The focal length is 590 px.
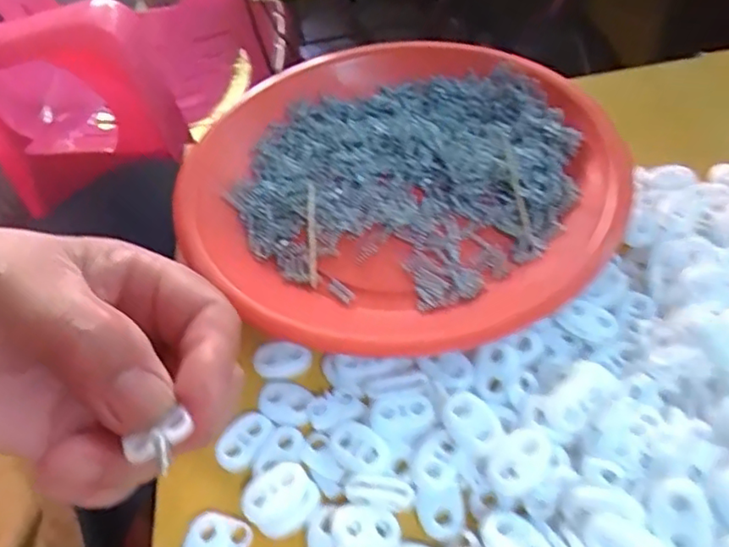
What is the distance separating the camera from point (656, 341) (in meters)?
0.200

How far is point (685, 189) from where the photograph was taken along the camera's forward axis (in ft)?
0.841

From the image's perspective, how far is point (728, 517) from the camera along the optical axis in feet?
0.531

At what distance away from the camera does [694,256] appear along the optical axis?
8.77 inches

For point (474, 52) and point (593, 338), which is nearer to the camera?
point (593, 338)

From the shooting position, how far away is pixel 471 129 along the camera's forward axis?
294mm

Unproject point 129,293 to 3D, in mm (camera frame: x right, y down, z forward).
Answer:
(-73, 6, 183)

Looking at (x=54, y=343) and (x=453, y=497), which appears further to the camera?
(x=453, y=497)

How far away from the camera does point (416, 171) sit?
28.4 centimetres

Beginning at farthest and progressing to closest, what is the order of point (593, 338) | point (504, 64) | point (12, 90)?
point (12, 90)
point (504, 64)
point (593, 338)

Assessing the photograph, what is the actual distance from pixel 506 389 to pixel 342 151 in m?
0.151

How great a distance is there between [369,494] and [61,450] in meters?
0.090

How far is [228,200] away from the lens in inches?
11.04

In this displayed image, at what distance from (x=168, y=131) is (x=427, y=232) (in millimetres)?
433

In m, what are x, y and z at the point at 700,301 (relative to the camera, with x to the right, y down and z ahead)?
(0.115, 0.010, 0.202)

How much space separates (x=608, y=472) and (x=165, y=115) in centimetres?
56.2

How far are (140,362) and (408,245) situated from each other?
13.4cm

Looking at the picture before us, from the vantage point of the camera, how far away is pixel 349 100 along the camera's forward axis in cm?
32.2

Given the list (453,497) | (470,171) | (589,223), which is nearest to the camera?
(453,497)

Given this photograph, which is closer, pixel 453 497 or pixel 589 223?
pixel 453 497

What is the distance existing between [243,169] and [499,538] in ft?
0.666

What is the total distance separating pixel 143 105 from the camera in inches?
23.30

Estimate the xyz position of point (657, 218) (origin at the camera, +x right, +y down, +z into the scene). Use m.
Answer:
(0.122, -0.023, 0.247)
